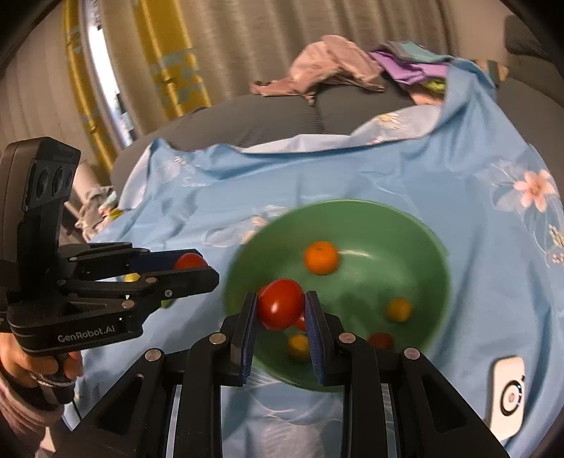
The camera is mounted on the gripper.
The segment joining pixel (183, 78) and the bowl near (370, 218) has a length of 104.7 cm.
The distance from pixel (277, 307) to pixel (187, 299) is 23.9 cm.
Measured point to point, pixel (276, 314) and pixel (438, 208) are 36.0 cm apart.
Pixel (232, 350) lies at roughly 7.3 cm from the camera.
From where the picture was taken, pixel (187, 299) is about 29.5 cm away.
